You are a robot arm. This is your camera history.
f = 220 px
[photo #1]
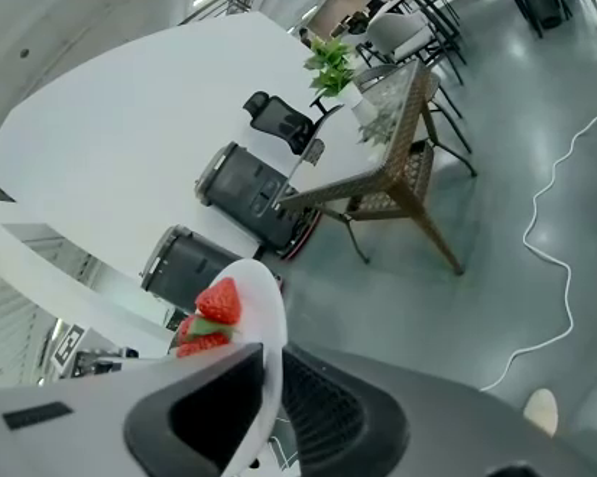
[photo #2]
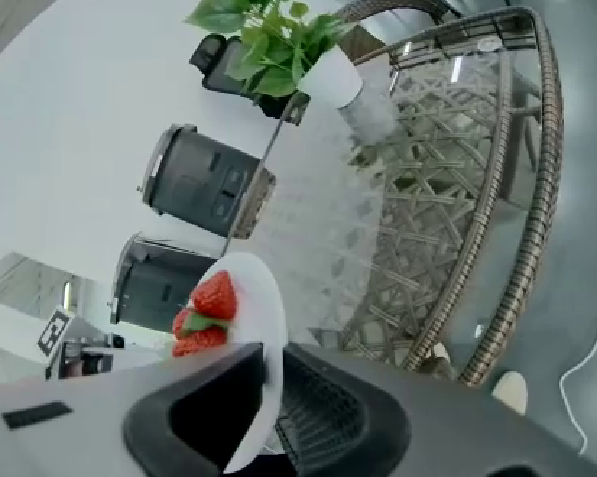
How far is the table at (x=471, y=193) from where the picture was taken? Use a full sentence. The table at (x=471, y=193) lies at roughly 0.18 meters from the camera.
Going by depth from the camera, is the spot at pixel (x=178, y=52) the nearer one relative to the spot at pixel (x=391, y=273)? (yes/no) no
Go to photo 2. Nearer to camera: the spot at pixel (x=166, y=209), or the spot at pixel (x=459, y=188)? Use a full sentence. From the camera's viewpoint, the closer of the spot at pixel (x=166, y=209) and the spot at pixel (x=459, y=188) is the spot at pixel (x=459, y=188).
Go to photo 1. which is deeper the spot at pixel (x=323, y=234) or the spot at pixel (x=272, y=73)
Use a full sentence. Comparing the spot at pixel (x=272, y=73) and the spot at pixel (x=323, y=234), the more distant object is the spot at pixel (x=272, y=73).
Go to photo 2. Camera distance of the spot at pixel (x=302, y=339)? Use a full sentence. The range from the camera to the spot at pixel (x=302, y=339) is 0.29 meters.
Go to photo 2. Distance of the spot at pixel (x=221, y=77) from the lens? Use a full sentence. From the lens, the spot at pixel (x=221, y=77) is about 1.33 meters away.
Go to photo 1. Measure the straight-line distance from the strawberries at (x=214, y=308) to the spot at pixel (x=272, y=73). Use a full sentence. The vector from the strawberries at (x=214, y=308) to the spot at pixel (x=272, y=73) has a length of 2.96 meters.
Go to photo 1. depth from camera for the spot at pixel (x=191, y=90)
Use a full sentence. The camera sees the spot at pixel (x=191, y=90) at a depth of 1.92 meters.
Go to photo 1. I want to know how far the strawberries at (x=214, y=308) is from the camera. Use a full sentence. The z-distance from the camera to the strawberries at (x=214, y=308) is 0.13 meters.
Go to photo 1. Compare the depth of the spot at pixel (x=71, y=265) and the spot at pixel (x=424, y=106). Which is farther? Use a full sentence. In terms of distance to the camera, between the spot at pixel (x=71, y=265) and the spot at pixel (x=424, y=106) the larger belongs to the spot at pixel (x=71, y=265).
